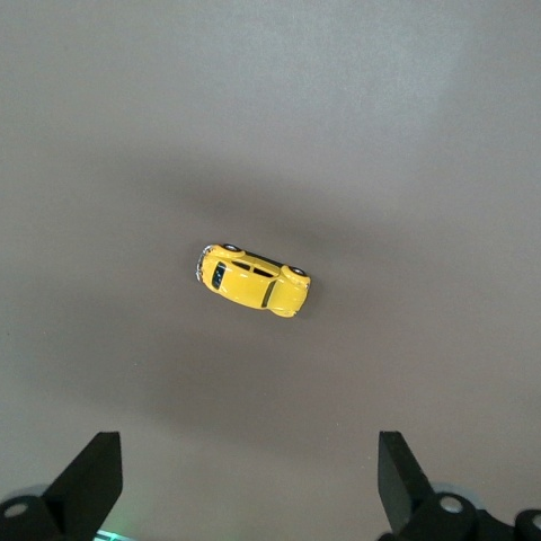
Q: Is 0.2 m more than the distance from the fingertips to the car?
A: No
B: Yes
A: A
